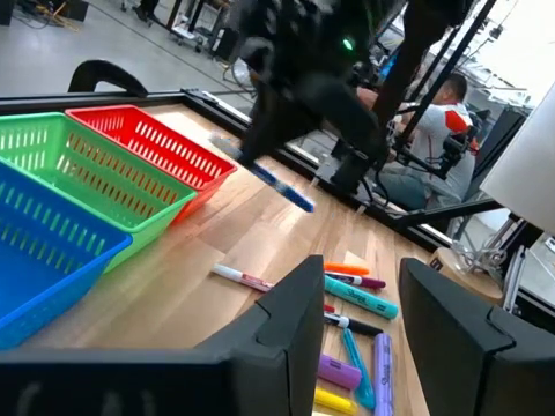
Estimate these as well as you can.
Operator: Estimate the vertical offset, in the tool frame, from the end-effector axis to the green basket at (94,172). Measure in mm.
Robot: 34 millimetres down.
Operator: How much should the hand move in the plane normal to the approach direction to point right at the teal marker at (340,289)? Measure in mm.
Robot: 4 millimetres to the left / 185 millimetres down.
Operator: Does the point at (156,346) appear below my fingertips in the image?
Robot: Yes.
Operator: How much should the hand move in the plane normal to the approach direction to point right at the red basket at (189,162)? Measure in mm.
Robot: 194 millimetres to the left / 47 millimetres down.
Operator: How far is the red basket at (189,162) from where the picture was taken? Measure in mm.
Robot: 470 millimetres.
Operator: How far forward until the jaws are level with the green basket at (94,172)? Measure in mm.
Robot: 259 millimetres.
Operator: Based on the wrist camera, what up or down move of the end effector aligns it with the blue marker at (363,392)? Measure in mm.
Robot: 206 millimetres down.
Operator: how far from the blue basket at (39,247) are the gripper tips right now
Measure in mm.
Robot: 274 millimetres.
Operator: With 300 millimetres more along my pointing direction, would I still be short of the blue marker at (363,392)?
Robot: No.
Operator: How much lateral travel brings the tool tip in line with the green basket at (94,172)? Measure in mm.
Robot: 247 millimetres to the left.
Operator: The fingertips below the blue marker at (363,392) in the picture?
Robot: No.
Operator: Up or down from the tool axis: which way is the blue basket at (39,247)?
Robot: Down.
